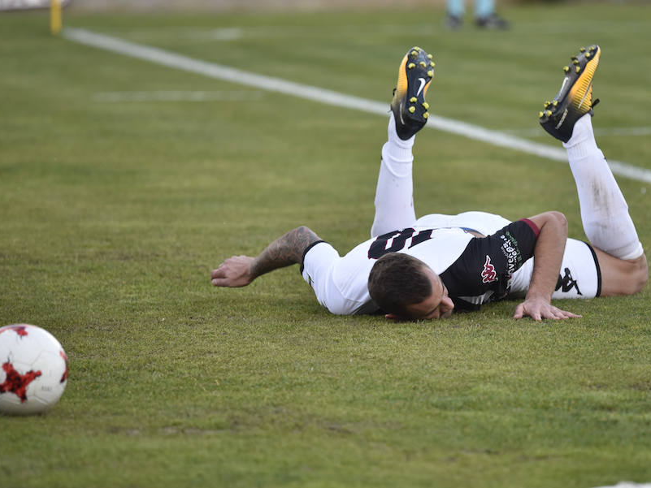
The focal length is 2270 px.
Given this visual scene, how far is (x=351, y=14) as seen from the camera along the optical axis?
201 feet

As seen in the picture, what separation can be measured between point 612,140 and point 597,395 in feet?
50.3

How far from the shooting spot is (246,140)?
26.3m

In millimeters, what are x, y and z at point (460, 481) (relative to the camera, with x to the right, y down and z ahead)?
(491, 864, 8277)

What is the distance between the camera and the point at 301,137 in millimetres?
26749

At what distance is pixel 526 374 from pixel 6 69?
2875cm

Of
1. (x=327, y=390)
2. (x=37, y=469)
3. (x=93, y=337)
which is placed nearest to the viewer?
(x=37, y=469)

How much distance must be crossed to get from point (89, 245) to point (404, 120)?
3545 millimetres

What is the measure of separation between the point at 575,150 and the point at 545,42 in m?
29.8

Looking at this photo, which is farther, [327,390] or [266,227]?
[266,227]

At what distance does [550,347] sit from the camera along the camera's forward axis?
37.4 feet

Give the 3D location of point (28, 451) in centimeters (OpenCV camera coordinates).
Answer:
(-116, 81, 887)

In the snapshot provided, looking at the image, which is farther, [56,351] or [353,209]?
[353,209]

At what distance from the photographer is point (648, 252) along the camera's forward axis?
1605 centimetres

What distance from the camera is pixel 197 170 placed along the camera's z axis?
22.9m

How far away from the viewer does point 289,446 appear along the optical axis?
8.94 m

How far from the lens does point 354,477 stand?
8353 millimetres

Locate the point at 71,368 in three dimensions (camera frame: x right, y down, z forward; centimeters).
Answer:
(-123, 60, 1101)

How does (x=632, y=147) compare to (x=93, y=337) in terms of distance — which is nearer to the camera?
(x=93, y=337)

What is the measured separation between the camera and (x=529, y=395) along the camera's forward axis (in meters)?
10.00

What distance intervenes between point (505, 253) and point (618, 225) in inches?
58.9

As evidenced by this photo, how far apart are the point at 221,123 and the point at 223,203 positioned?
8.80 m

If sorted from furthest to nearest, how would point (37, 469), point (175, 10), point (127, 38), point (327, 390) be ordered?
1. point (175, 10)
2. point (127, 38)
3. point (327, 390)
4. point (37, 469)
